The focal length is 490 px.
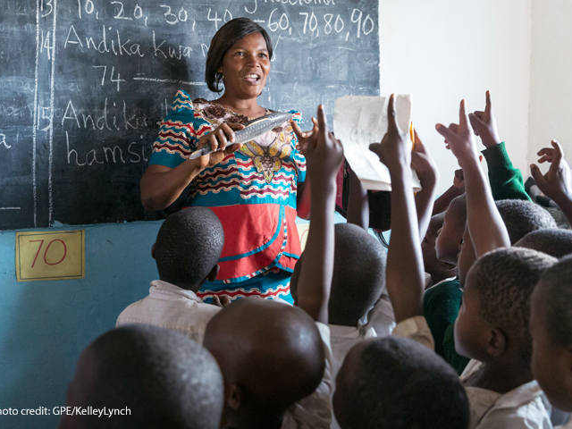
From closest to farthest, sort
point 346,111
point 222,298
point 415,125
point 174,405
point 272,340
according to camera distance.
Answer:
point 174,405 < point 272,340 < point 346,111 < point 222,298 < point 415,125

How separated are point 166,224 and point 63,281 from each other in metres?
0.95

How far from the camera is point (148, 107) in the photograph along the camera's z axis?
2171 mm

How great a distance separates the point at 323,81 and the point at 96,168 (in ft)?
3.88

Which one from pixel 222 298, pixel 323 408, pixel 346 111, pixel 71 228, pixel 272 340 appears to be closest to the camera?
pixel 272 340

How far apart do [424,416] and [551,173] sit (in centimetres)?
107

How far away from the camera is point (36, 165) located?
6.68 feet

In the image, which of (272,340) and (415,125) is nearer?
(272,340)

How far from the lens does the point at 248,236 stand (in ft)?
6.11

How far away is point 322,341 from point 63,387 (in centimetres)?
167

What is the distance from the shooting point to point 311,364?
797mm

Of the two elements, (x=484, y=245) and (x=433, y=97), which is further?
(x=433, y=97)

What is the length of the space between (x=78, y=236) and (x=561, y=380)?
6.33 ft

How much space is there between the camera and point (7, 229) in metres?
2.01

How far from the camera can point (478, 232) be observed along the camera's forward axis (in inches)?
42.5

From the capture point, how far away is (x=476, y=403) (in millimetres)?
790

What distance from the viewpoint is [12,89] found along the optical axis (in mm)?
1992

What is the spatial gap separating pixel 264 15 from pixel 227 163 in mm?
924

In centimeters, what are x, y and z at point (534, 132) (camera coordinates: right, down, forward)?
(155, -51, 301)

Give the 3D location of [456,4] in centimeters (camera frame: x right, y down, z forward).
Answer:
(98, -121, 279)

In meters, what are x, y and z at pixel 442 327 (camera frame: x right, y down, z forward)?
(0.40, 0.29, 1.24)

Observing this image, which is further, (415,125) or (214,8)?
(415,125)

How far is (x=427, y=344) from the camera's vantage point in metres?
0.92
